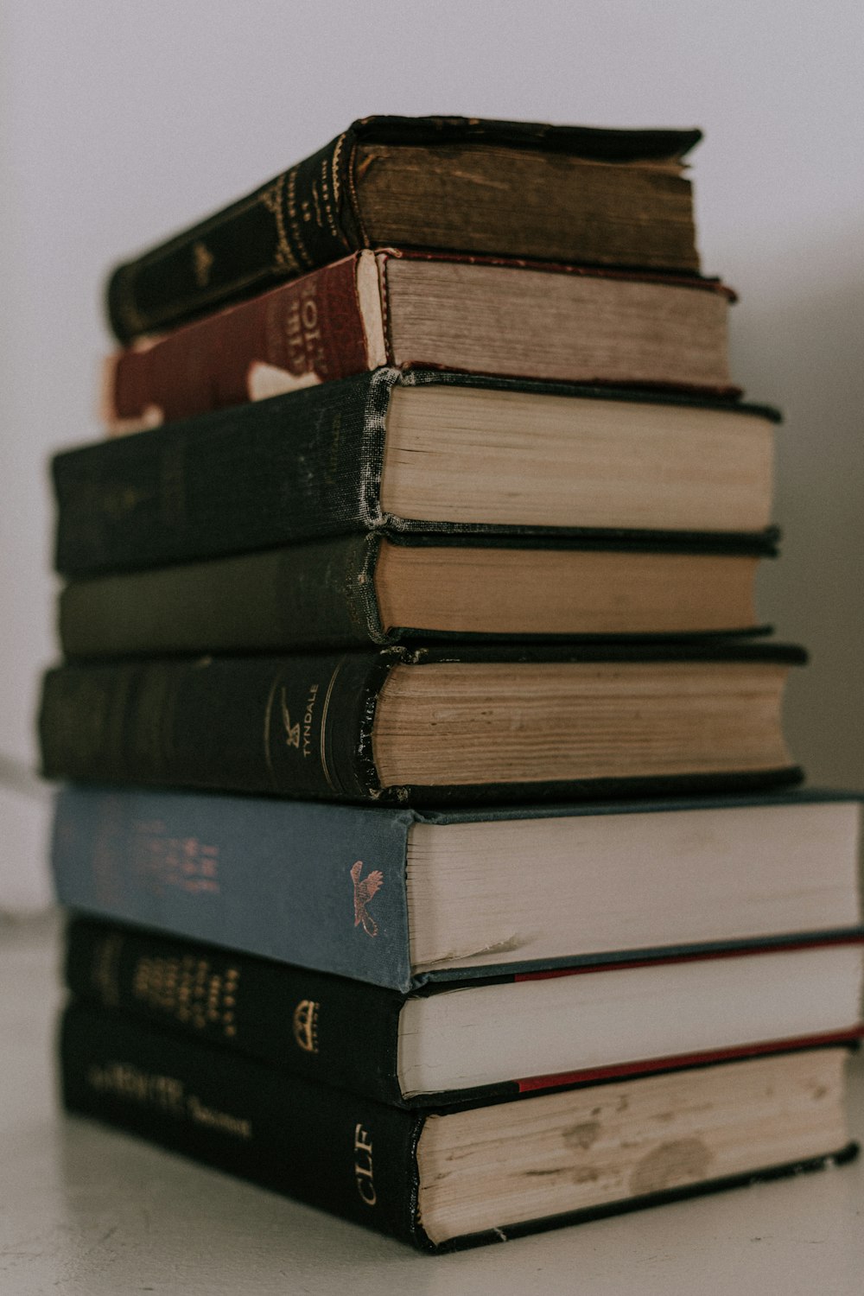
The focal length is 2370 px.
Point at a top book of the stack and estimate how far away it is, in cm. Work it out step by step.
Pixel: (429, 210)
Opposite edges: (118, 267), (682, 168)
Size in the image = √((682 - 118)² + (267 - 168)²) = 573 px
Physical size ≈ 17.8 cm
Distance = focal length · physical size / size in the image = 2370 · 17.8 / 573 = 73.6 cm
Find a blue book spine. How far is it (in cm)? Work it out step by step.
Pixel: (244, 875)
Opposite edges: (54, 836), (407, 906)
Size in the image = √((407 - 54)² + (906 - 836)²) = 360 px
Physical size ≈ 11.6 cm
Distance = focal length · physical size / size in the image = 2370 · 11.6 / 360 = 76.4 cm
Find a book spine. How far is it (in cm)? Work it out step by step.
Pixel: (248, 1120)
Opposite edges: (61, 1045), (416, 1187)
Size in the image = √((416 - 61)² + (1187 - 1045)²) = 382 px
Physical size ≈ 12.4 cm
Distance = focal length · physical size / size in the image = 2370 · 12.4 / 382 = 76.9 cm
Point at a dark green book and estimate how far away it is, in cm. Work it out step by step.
Pixel: (433, 723)
Opposite edges: (44, 728), (775, 718)
Size in the image = √((775 - 44)² + (728 - 718)²) = 731 px
Physical size ≈ 22.7 cm
Distance = focal length · physical size / size in the image = 2370 · 22.7 / 731 = 73.6 cm
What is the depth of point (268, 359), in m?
0.761
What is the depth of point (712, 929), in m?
0.738
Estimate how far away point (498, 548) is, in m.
0.715
